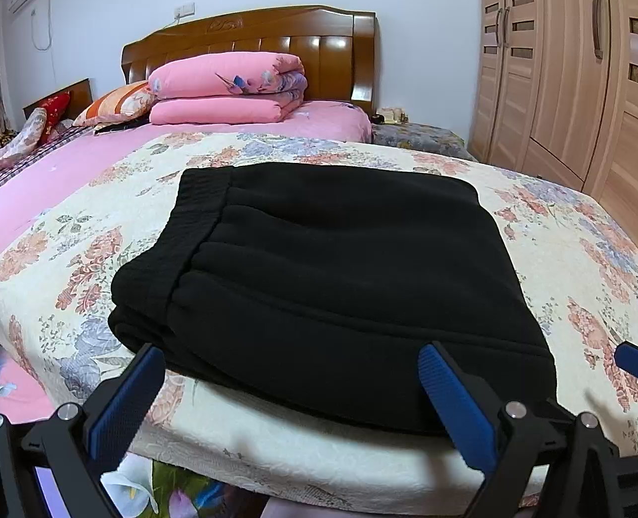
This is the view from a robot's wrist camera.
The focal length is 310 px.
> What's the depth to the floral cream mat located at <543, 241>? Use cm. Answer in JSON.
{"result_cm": 32.2}
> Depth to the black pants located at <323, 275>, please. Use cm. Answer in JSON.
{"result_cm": 17.3}
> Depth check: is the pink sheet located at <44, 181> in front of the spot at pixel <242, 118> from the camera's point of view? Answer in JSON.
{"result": true}
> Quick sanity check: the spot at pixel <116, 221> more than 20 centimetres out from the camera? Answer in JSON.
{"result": true}
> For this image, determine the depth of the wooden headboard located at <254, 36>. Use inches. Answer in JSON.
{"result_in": 55.0}
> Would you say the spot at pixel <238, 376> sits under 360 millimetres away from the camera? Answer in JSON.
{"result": true}
